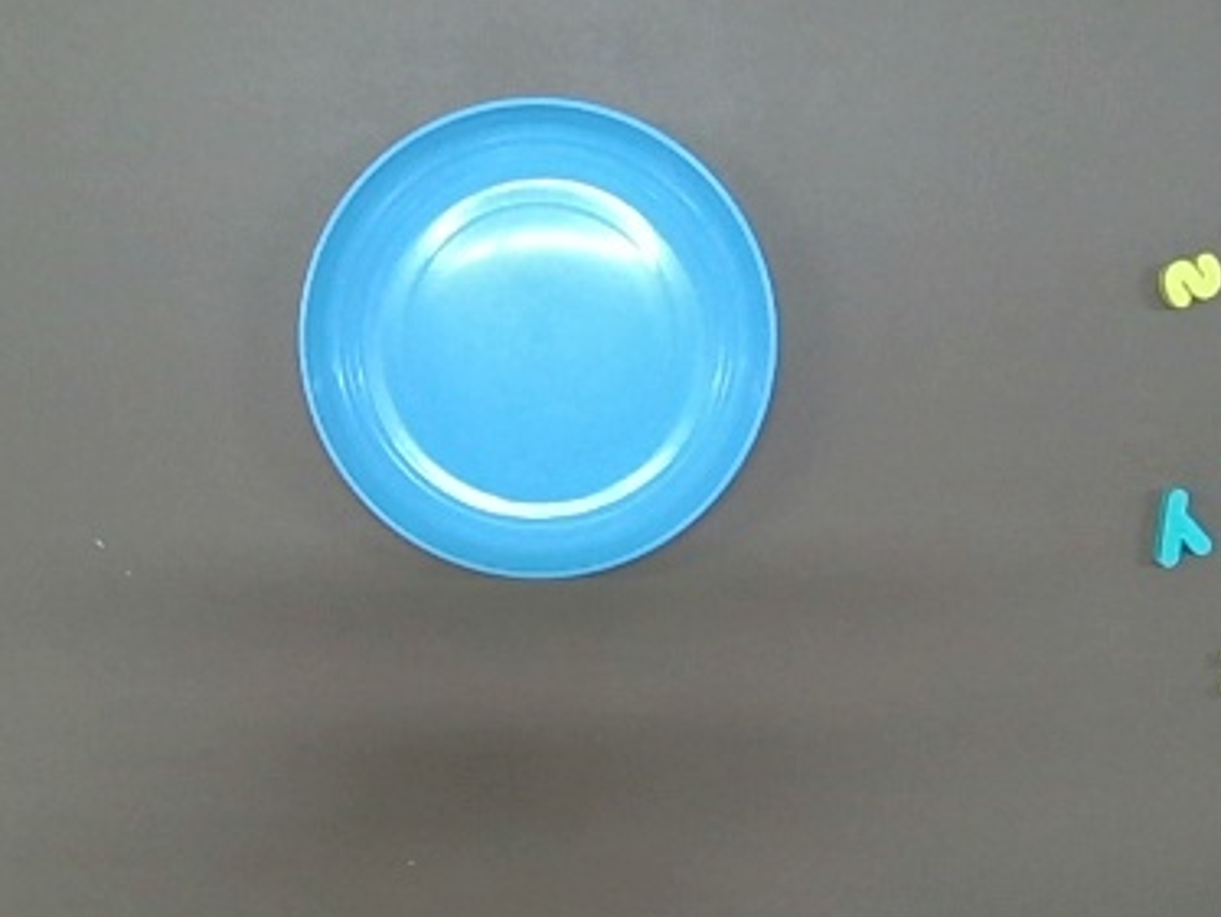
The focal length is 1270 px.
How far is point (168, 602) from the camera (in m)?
0.565
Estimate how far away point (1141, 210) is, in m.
0.537
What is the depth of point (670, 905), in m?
0.587
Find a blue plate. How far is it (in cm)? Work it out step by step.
Pixel: (537, 298)
Edge pixels: (538, 99), (538, 575)
Apparent size = 575 - 99 = 476 px
Physical size ≈ 19.7 cm
Distance from the camera = focal length × physical size / apparent size = 1270 × 19.7 / 476 = 52.6 cm
